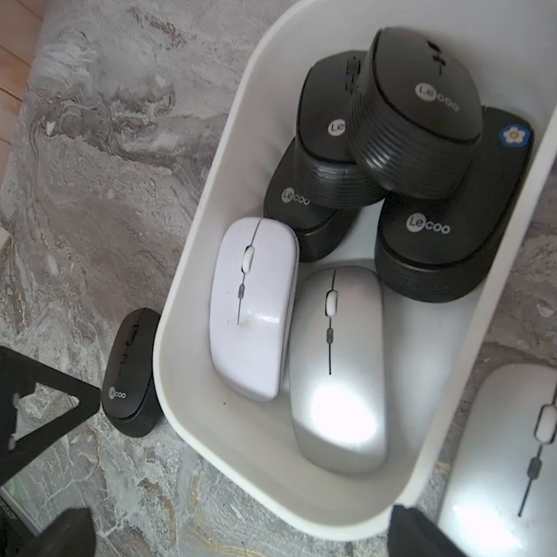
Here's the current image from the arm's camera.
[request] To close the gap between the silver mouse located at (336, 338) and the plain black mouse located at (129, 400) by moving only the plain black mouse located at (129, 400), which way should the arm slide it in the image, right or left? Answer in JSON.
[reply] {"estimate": "right"}
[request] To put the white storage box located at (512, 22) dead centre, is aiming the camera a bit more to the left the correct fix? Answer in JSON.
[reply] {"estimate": "no"}
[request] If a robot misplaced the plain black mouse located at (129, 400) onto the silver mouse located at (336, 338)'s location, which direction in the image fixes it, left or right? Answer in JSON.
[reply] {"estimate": "left"}
